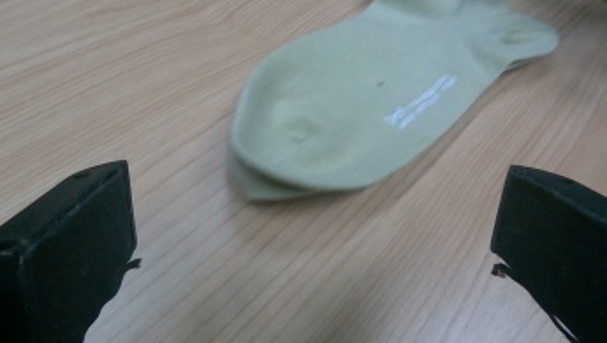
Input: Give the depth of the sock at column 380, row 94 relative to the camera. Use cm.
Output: 18.0 cm
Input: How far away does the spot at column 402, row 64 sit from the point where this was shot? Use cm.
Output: 19.2 cm
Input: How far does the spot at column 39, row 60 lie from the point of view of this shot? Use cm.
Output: 17.0 cm
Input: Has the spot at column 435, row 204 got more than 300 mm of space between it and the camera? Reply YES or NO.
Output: NO
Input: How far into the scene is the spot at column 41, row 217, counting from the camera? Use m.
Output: 0.061 m
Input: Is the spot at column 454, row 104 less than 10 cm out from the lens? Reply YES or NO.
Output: NO
